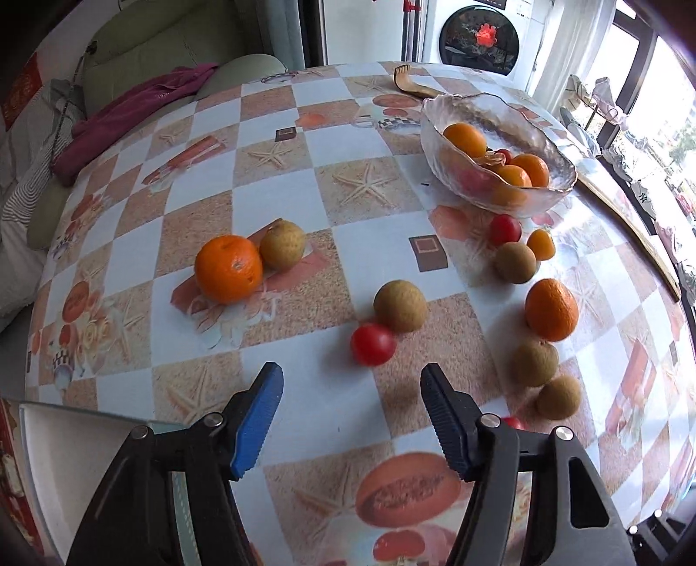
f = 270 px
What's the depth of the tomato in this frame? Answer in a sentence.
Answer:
Its depth is about 117 mm.
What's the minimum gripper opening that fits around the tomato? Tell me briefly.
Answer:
22 mm, roughly.
